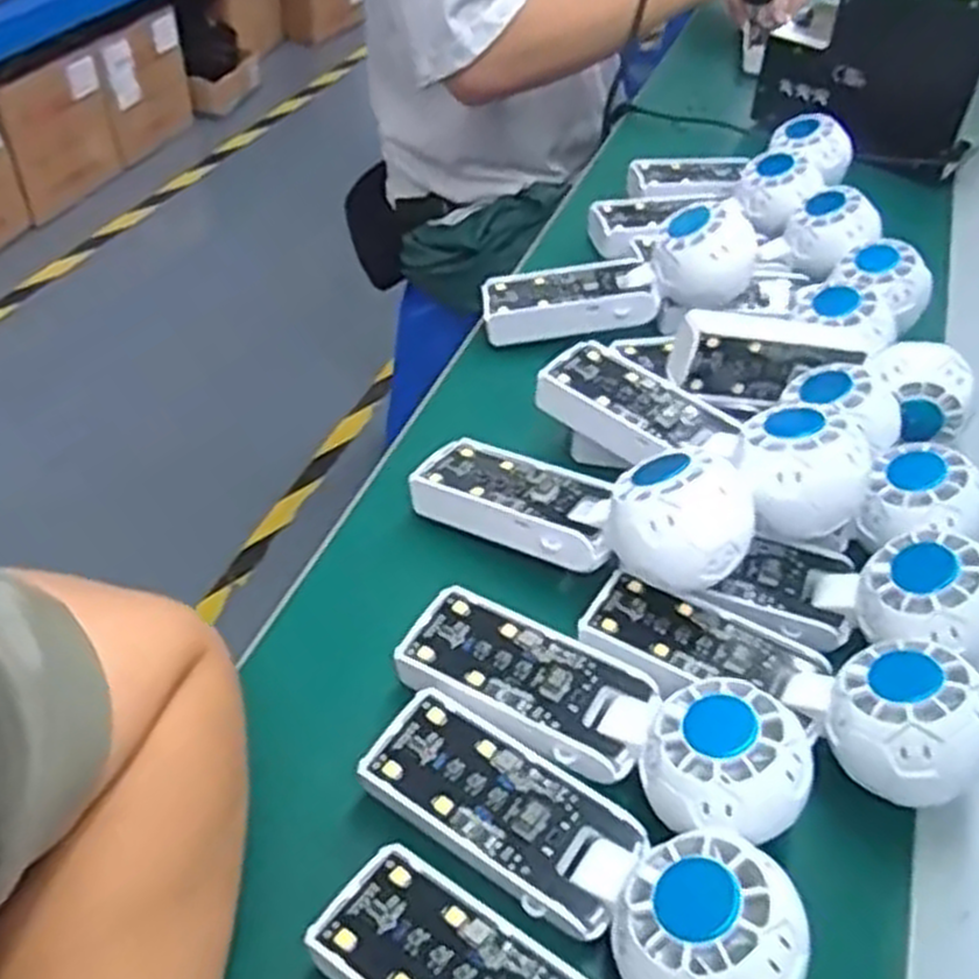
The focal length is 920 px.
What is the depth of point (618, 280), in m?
0.556
